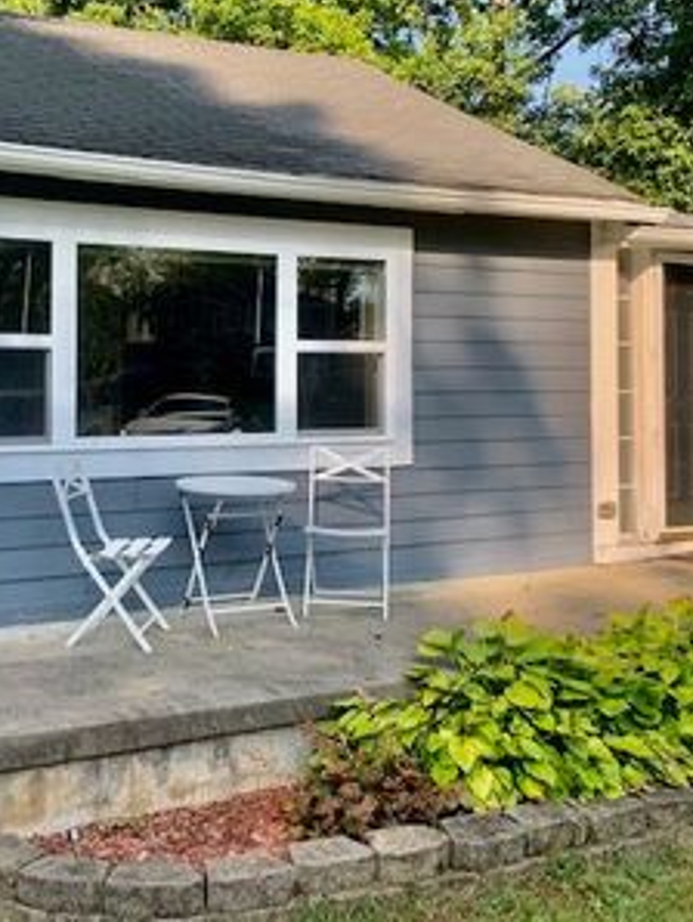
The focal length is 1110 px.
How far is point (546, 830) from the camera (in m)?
3.469
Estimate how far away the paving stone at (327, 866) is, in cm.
321.1
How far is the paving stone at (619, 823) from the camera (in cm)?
355.9
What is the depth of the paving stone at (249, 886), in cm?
309.4
